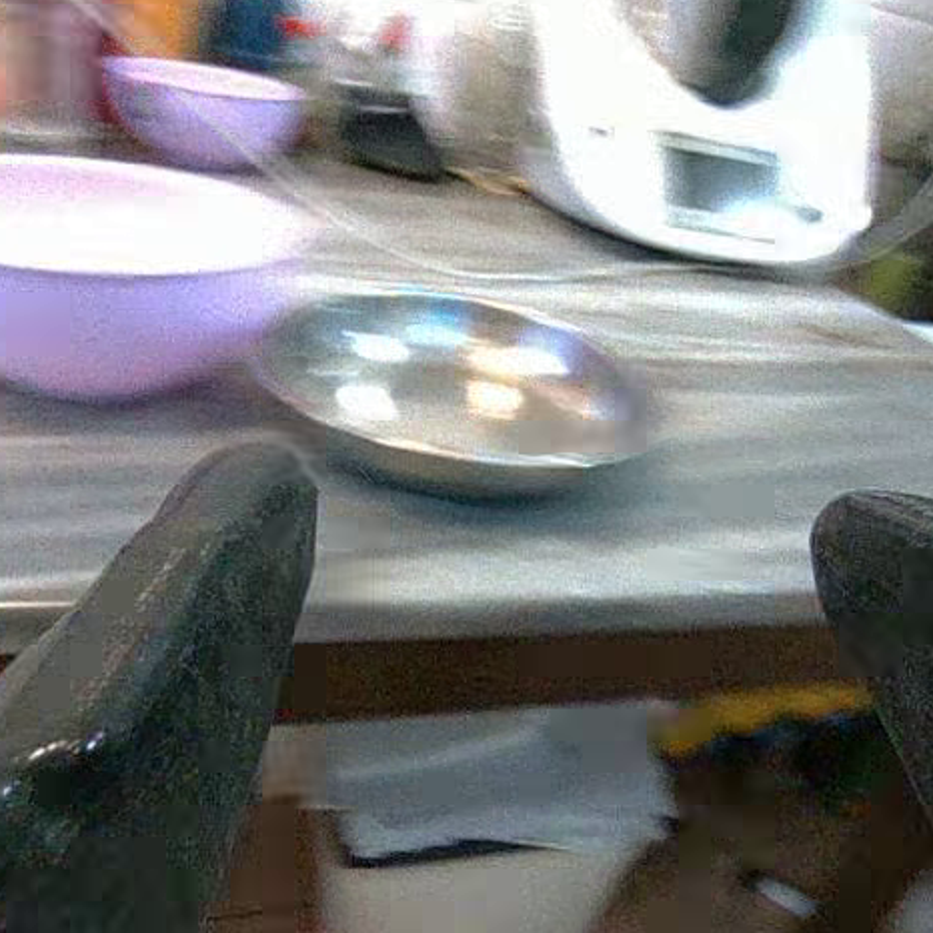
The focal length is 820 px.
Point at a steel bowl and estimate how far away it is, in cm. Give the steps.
Location: (455, 389)
Edges: (253, 374), (644, 413)
Size in pixels = √((644 − 253)² + (413 − 374)²) = 393 px
Actual size ≈ 16.2 cm
Distance from the camera = focal length × actual size ÷ size in pixels = 820 × 16.2 ÷ 393 = 33.8 cm
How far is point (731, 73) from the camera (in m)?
0.669
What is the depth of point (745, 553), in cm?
32.5
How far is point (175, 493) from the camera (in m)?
0.085
